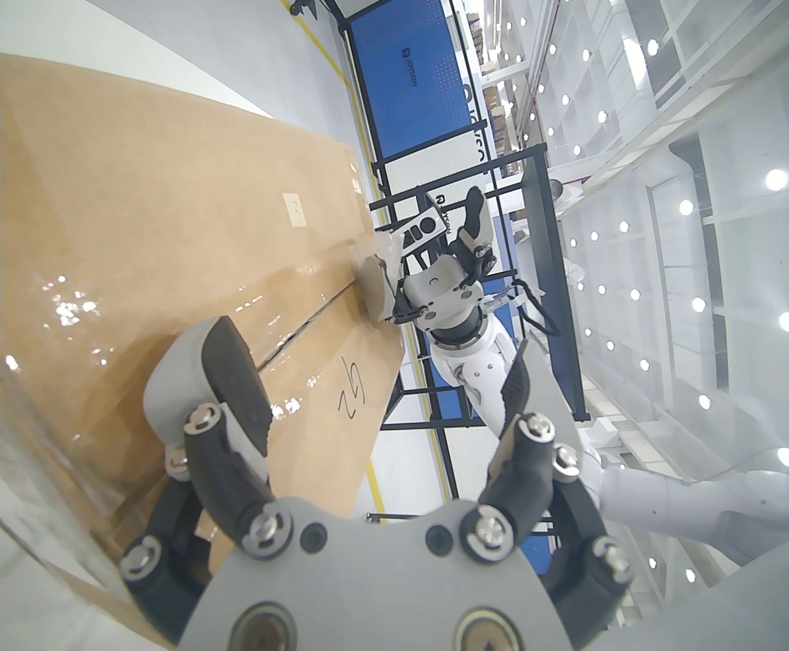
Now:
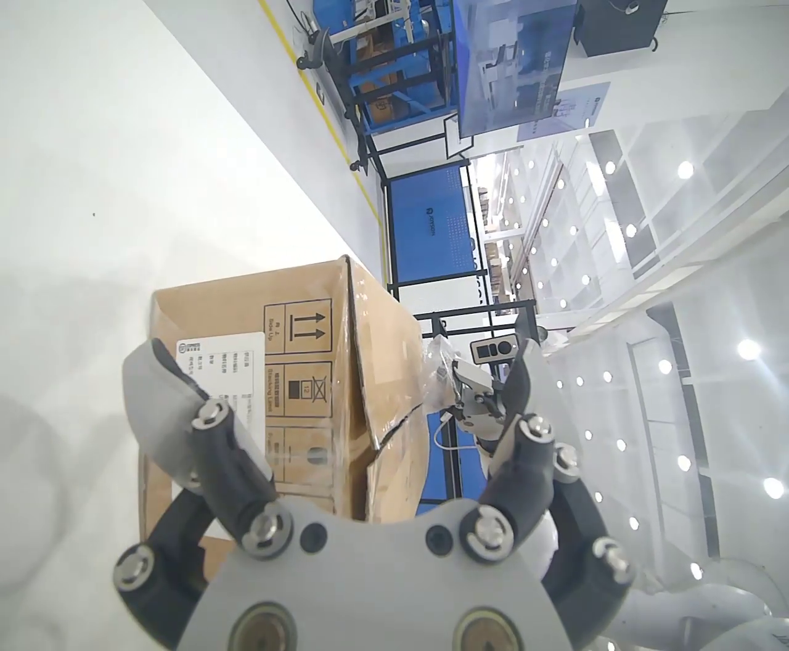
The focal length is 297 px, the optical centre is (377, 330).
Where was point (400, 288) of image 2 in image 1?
[387, 165]
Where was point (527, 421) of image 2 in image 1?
on the gripper
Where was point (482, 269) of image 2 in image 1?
[480, 120]
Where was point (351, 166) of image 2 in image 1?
[291, 9]
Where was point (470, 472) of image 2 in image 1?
hidden
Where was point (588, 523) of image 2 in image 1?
on the gripper
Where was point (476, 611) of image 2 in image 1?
on the gripper
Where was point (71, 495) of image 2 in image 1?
out of view
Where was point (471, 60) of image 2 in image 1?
out of view
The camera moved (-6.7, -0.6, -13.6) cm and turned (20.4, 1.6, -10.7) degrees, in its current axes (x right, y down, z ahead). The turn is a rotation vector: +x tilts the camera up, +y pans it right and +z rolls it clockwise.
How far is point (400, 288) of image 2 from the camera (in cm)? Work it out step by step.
In image 1: (387, 165)
Lens distortion: small
Corrected for the turn = (387, 165) rotated by (-20.4, -1.6, 10.7) degrees = (396, 288)
Shift in x = 396 - 400 = -4 px, too small to triangulate
Depth by eye ≈ 352.2 cm
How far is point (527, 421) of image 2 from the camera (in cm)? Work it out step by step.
In image 1: it moves with the camera, so can't triangulate
Depth by eye ≈ 8.1 cm
